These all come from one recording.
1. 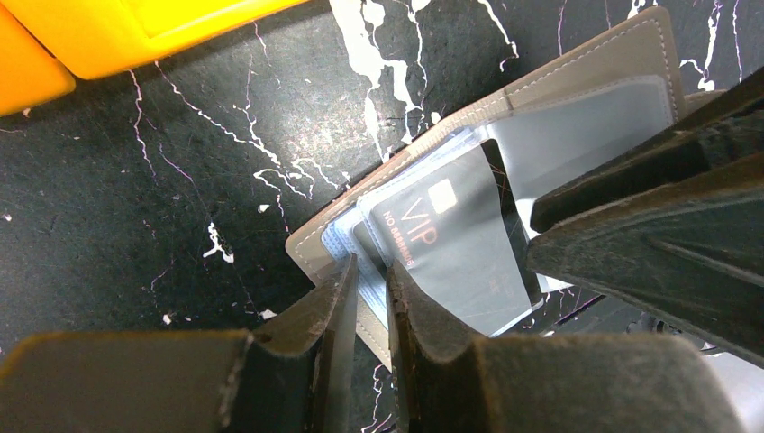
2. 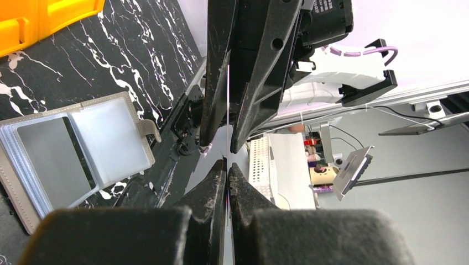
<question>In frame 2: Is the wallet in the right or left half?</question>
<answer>Left.</answer>
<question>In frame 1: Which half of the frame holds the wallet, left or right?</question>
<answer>Right.</answer>
